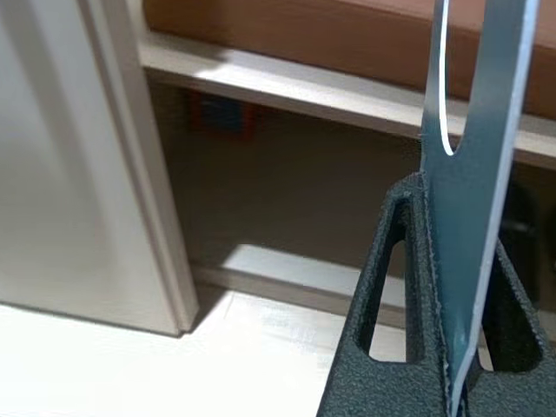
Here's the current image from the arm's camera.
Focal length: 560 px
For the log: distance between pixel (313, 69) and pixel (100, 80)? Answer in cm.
21.7
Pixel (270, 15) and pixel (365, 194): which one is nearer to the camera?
pixel (270, 15)
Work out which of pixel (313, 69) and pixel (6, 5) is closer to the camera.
pixel (6, 5)
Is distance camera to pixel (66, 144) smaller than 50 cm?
No.
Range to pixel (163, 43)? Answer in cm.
64.5
